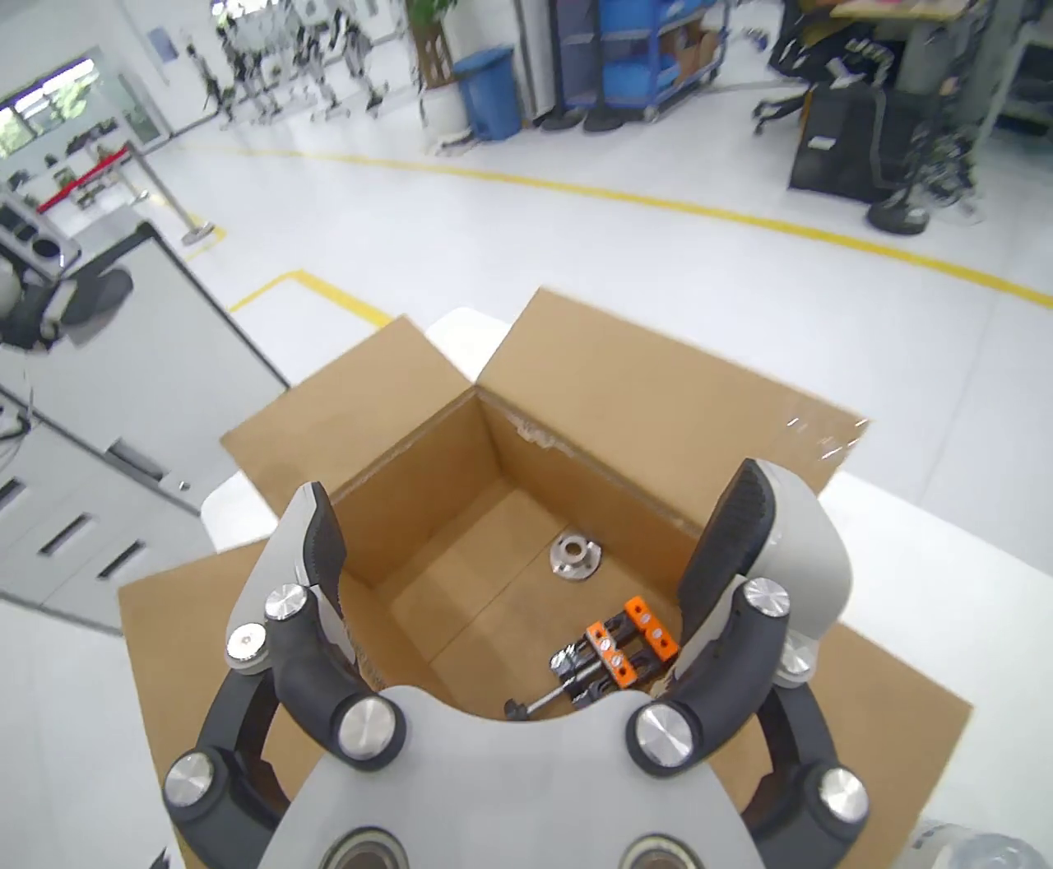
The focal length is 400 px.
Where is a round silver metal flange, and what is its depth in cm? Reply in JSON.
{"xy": [576, 556], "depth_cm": 42.9}
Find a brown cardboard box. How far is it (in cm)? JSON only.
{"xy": [594, 424], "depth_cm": 33.3}
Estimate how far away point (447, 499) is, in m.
0.46
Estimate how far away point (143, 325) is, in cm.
68.0
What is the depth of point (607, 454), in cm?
32.0
